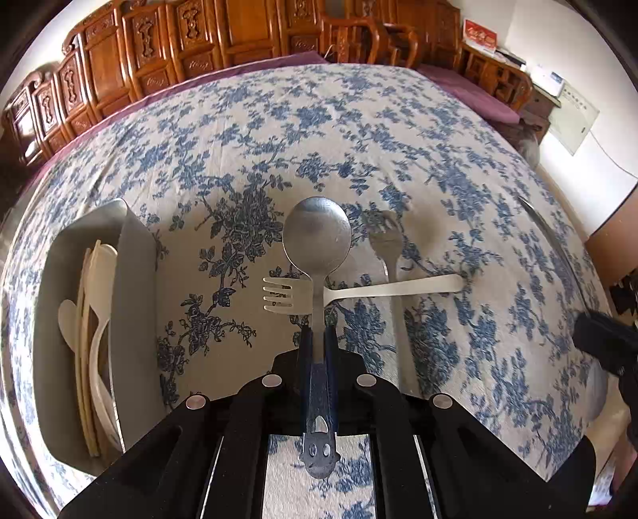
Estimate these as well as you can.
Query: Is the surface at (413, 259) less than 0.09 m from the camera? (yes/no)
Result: No
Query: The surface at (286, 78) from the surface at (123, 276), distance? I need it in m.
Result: Around 0.456 m, point to point.
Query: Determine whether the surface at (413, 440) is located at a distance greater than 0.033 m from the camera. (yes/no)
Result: Yes
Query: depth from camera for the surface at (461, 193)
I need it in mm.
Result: 227 mm, roughly.
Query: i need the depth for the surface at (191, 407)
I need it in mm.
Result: It's roughly 63 mm from the lens.
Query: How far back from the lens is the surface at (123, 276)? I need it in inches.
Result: Somewhere near 5.0 in.
